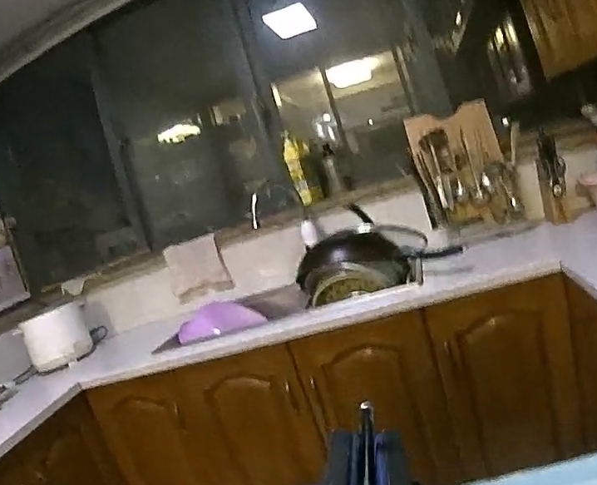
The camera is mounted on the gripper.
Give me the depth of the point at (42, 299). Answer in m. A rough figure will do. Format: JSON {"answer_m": 2.23}
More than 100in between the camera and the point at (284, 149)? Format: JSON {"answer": false}
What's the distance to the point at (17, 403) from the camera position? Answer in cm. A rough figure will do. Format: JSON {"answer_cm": 140}
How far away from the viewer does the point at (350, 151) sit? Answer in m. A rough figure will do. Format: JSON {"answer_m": 1.85}
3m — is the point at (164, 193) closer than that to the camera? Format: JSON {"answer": true}
